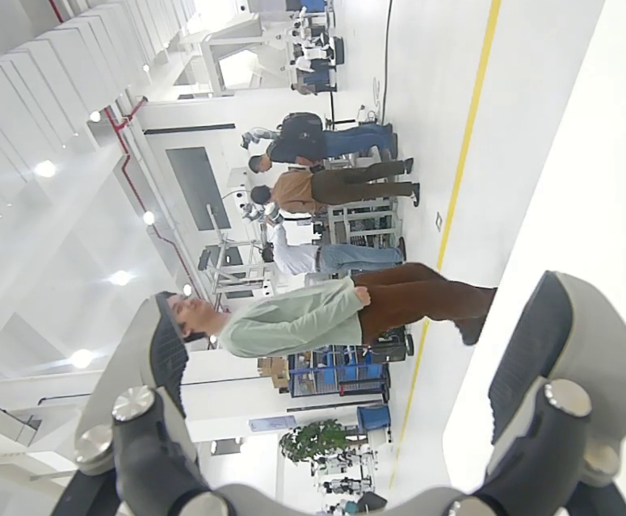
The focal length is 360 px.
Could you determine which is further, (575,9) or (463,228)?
(463,228)

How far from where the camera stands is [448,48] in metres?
2.337

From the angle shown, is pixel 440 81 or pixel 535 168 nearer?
pixel 535 168

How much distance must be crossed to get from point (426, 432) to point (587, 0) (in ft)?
11.895

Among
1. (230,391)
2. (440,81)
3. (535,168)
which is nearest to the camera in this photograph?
(535,168)

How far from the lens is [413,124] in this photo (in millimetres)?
3253

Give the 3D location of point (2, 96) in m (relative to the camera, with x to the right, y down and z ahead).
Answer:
(-2.402, -1.251, 3.084)

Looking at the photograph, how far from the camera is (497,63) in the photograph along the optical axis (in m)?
1.733

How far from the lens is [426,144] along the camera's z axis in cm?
294.5

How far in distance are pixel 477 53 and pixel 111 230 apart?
504.4 cm

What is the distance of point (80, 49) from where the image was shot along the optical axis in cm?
373.4

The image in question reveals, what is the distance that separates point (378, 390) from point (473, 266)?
13.262ft

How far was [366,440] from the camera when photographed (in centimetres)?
568.2

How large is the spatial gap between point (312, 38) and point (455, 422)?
519.5 centimetres

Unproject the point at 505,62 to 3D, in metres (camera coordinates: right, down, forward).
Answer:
(0.924, -0.929, 1.676)

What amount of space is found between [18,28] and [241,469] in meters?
6.754

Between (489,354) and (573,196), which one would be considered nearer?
(573,196)

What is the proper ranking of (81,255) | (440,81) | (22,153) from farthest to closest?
1. (81,255)
2. (22,153)
3. (440,81)

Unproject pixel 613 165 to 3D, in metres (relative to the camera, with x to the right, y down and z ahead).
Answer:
(0.226, -0.069, 0.254)

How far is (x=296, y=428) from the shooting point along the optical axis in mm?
5996

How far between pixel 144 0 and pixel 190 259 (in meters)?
3.789

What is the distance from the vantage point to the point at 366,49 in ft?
14.874

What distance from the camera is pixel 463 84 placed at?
2.142m
